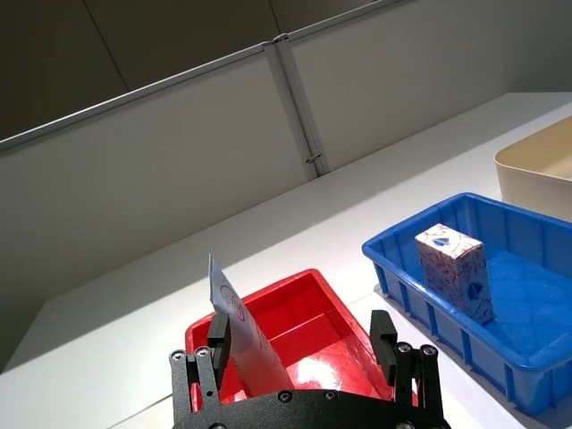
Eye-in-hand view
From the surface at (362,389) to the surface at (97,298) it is 23.8 inches.
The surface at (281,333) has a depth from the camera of 18.3 inches.
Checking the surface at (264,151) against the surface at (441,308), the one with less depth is the surface at (441,308).
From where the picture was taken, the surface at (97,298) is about 28.7 inches away.
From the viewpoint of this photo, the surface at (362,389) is 13.7 inches away.
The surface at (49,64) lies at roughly 49.3 inches from the camera.
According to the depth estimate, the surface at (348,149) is 36.0 inches from the camera.
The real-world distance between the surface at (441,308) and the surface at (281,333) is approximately 8.7 inches.
